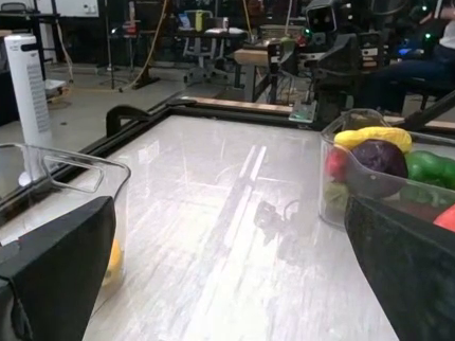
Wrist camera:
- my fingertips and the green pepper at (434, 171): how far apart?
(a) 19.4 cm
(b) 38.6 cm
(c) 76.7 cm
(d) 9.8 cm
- (b)
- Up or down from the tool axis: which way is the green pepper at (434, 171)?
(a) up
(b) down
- (b)
